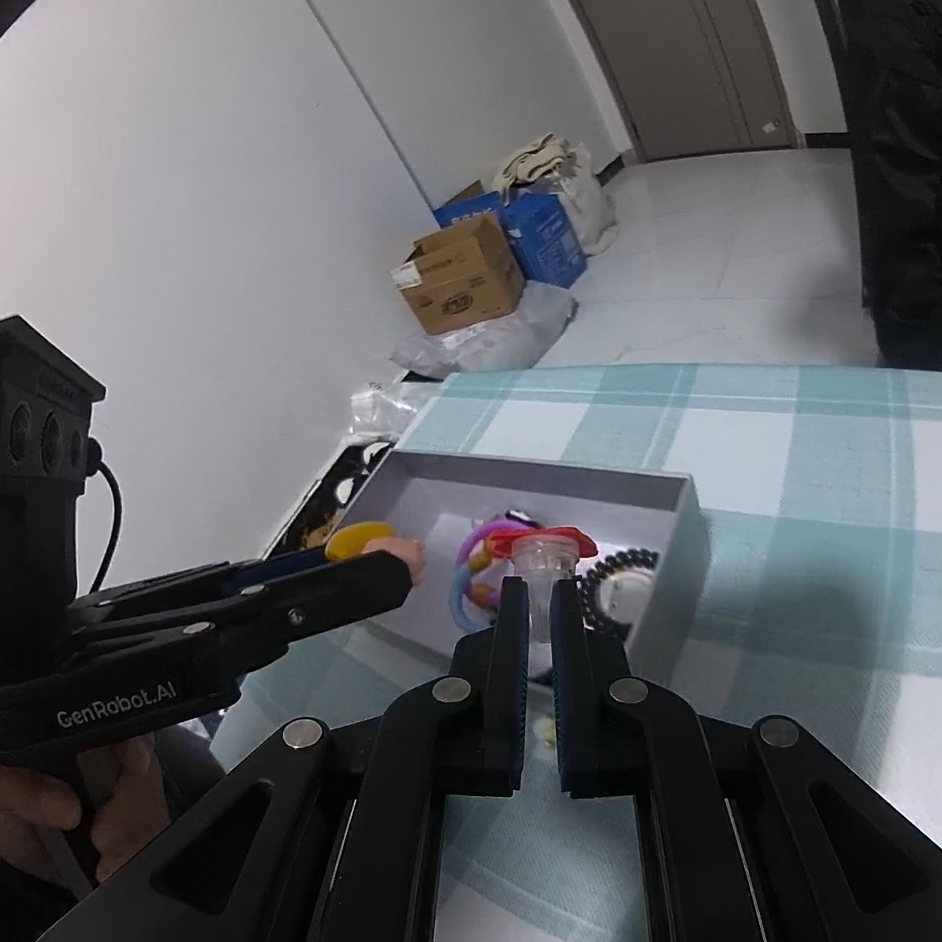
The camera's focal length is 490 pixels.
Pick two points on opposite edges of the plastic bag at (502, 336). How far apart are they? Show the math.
Actual size ≈ 44.6 cm
Edges: (419, 374), (574, 304)
Apparent size = sqrt((574 - 419)^2 + (374 - 304)^2) = 170 px
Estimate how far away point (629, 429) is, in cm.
30.7
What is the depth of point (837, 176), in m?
1.360
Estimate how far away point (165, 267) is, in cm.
71.4
